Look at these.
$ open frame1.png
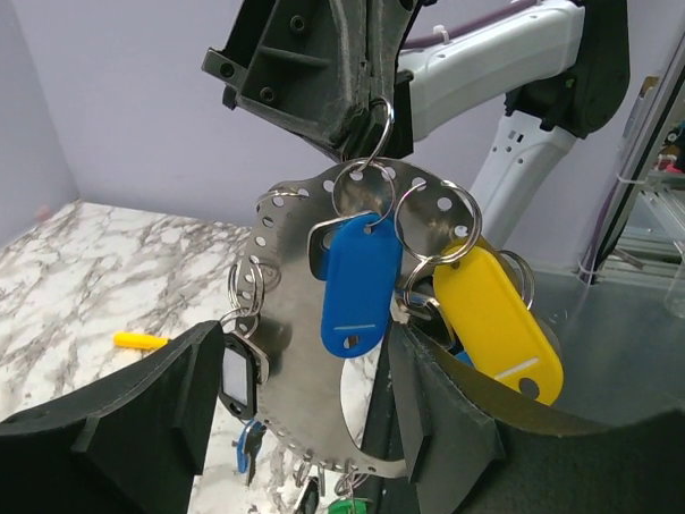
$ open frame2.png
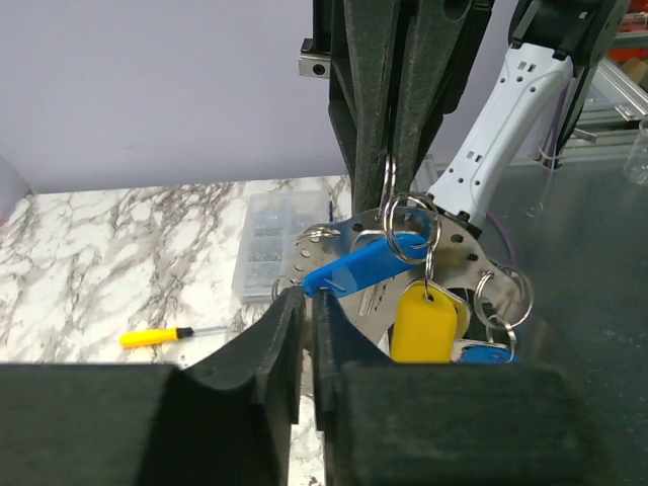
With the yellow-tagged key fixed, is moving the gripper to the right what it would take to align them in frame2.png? yes
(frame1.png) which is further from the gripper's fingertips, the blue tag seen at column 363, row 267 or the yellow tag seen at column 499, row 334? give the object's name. the yellow tag
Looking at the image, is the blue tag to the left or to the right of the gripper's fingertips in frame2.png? right
